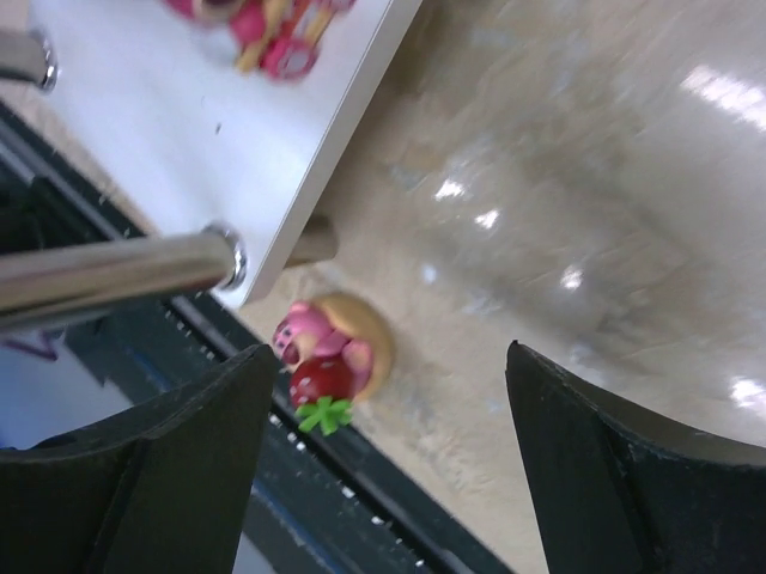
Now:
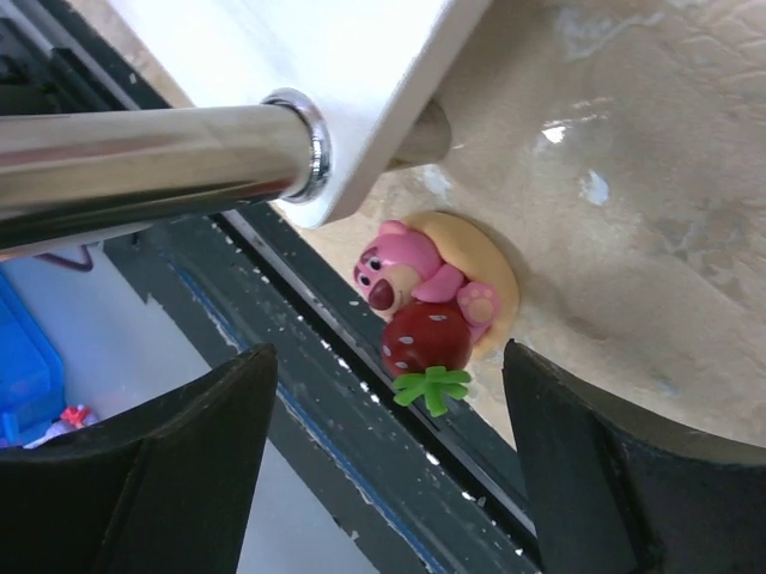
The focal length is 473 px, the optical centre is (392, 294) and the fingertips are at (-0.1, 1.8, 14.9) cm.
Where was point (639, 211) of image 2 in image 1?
[455, 286]
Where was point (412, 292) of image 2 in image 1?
[312, 349]
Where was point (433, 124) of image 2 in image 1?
[325, 233]
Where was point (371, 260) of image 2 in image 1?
[284, 329]
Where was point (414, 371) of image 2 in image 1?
[310, 402]
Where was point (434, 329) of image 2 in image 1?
[326, 372]
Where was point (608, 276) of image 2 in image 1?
[444, 330]
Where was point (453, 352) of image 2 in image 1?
[339, 388]
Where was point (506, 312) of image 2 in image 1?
[382, 361]
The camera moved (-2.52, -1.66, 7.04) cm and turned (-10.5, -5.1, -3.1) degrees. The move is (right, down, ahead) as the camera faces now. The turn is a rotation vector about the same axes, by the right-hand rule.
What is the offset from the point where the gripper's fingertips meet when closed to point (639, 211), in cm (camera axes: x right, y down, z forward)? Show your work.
Match in image 1: (455, 286)
Lens distortion: small
Corrected for the turn = (455, 286) rotated by (10.5, 5.1, 3.1) degrees = (503, 202)
Disparity in x = 503 - 639 = -136 px
Pixels from centre = 503 - 392 = 111 px
Depth = (focal length * move right - pixels from centre * move ahead) / disparity = (473 * (-2.52) - 111 * 7.04) / (-136) = (-1191.96 - 781.44) / (-136) = -1973.4 / (-136) = 14.5 cm
Right of the camera = (x - centre x) * depth / focal length = (639 - 392) * 14.5 / 473 = 7.6 cm
Down from the camera = (y - centre y) * depth / focal length = (211 - 294) * 14.5 / 473 = -2.5 cm
From the fingertips = (right, down, depth) - fingertips = (7.6, -2.5, 14.5) - (-0.1, 1.8, 14.9) = (7.7, -4.3, -0.4) cm
Is that point where the fingertips would close? no
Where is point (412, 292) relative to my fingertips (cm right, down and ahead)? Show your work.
Match in image 1: (312, 349)
Lens distortion: small
Corrected for the turn = (312, 349) rotated by (10.5, 5.1, 3.1) degrees = (355, 259)
Disparity in x = 355 - 412 = -57 px
Pixels from centre = 355 - 392 = -37 px
Depth = (focal length * move right - pixels from centre * move ahead) / disparity = (473 * (-2.52) - (-37) * 7.04) / (-57) = (-1191.96 - (-260.48)) / (-57) = -931.48 / (-57) = 16.3 cm
Right of the camera = (x - centre x) * depth / focal length = (412 - 392) * 16.3 / 473 = 0.7 cm
Down from the camera = (y - centre y) * depth / focal length = (292 - 294) * 16.3 / 473 = -0.1 cm
From the fingertips = (right, down, depth) - fingertips = (0.7, -0.1, 16.3) - (-0.1, 1.8, 14.9) = (0.8, -1.9, 1.4) cm
Is that point where the fingertips would close? no
